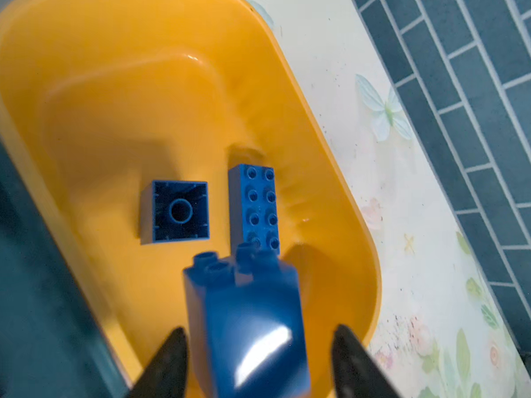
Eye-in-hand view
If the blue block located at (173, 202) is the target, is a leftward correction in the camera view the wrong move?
No
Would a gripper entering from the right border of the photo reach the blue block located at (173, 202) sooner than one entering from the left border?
No
